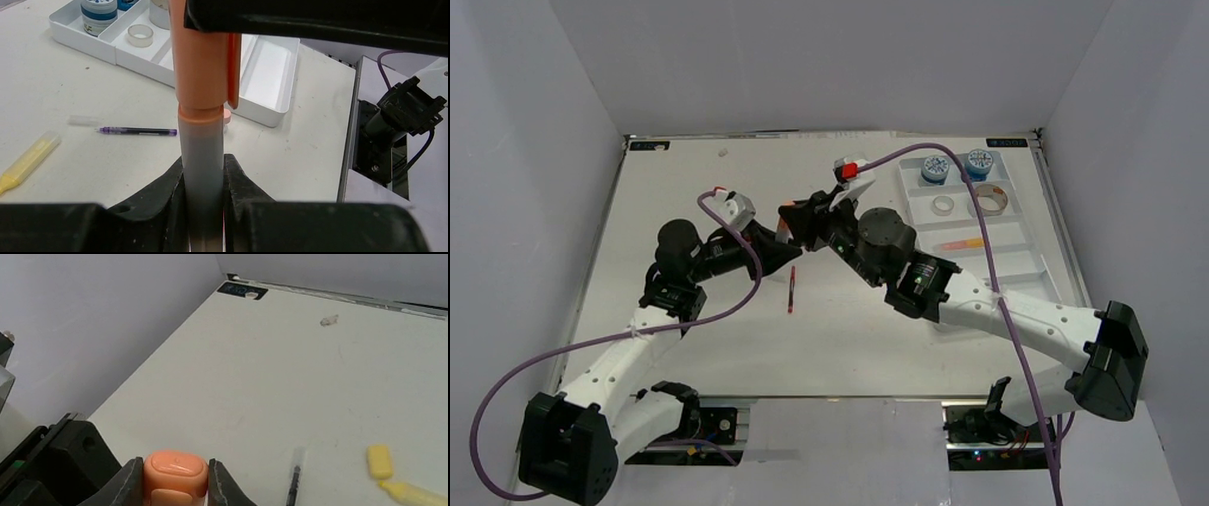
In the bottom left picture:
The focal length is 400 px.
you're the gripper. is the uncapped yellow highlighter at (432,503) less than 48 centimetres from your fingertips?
Yes.
